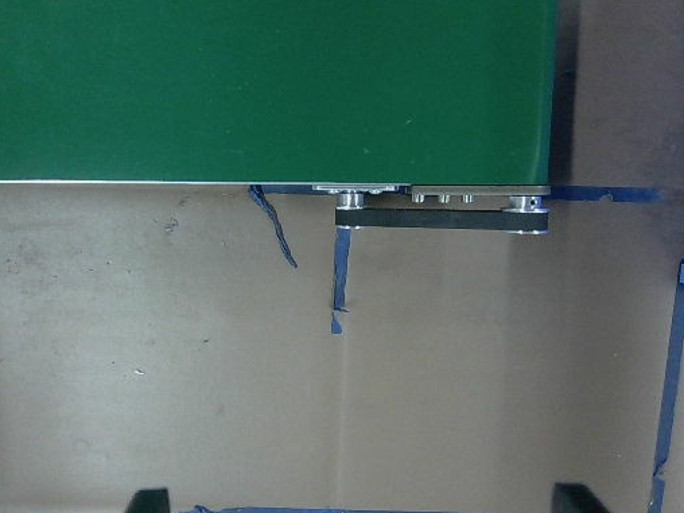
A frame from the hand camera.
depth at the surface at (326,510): 45.6 centimeters.
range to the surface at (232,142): 35.3 centimeters.
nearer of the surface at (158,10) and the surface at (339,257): The surface at (158,10).
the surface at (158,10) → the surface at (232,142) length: 8.2 centimeters.
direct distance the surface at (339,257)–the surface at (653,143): 22.4 centimeters.
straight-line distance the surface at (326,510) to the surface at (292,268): 18.2 centimeters.
